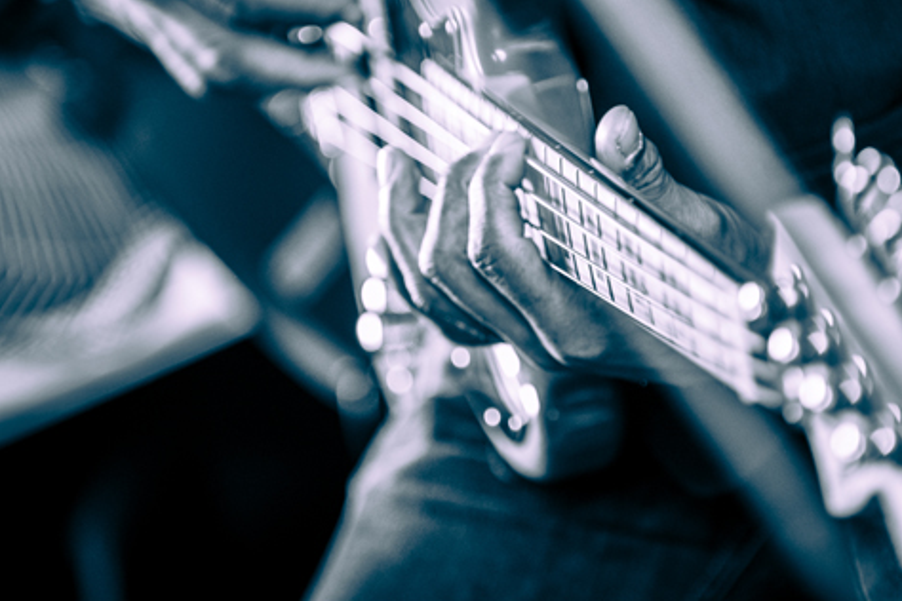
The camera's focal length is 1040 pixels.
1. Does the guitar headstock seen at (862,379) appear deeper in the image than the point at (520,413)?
nope
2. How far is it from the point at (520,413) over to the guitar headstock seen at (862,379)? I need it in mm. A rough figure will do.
167 millimetres
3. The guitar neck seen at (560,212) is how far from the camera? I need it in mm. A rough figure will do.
420 millimetres
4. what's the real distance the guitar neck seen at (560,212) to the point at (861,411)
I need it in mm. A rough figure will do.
139 millimetres
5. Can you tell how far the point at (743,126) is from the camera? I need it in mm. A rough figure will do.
438 millimetres
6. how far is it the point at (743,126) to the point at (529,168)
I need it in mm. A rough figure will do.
93 millimetres
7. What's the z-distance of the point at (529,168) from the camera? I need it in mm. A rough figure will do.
421 millimetres
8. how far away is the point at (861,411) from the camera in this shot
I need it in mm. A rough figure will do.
394 millimetres
